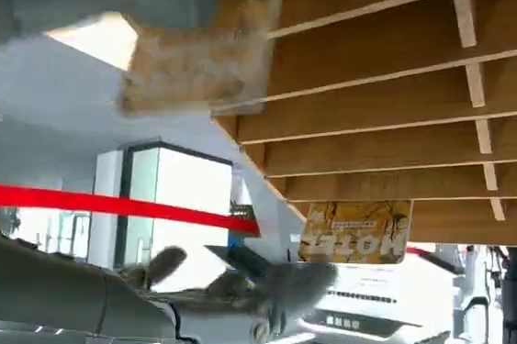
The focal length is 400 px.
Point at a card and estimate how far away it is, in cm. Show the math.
Position in the image: (354, 232)
Endpoints: (304, 232), (409, 232)
Apparent span = 409 - 304 = 105 px
True span ≈ 5.2 cm
Distance from the camera = focal length · true span / apparent span = 400 · 5.2 / 105 = 19.8 cm
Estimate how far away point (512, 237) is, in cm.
18.1
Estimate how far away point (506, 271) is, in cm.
174.2
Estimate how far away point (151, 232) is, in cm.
335.0
